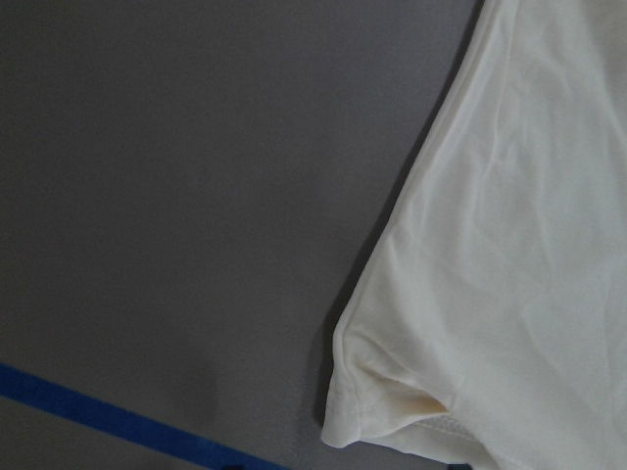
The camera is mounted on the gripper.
1. which one closer to camera, the spot at (512, 64) or the spot at (136, 173)?
spot at (136, 173)
2. How far off is the spot at (97, 212) from whoever took this picture (centimeters)? Number only.
15.2
3. depth from camera for the spot at (359, 258)
(Unit: centimeters) Number only.
17.8
4. How far back from the lens is the spot at (595, 319) (centimeters)? Number only.
21.4
5. Is the spot at (595, 237) nearer to the point the photo was taken from than the spot at (412, 45)?
No
6. what is distance between the spot at (512, 64) and the spot at (136, 173)
(Unit: centimeters) Number only.
15.4
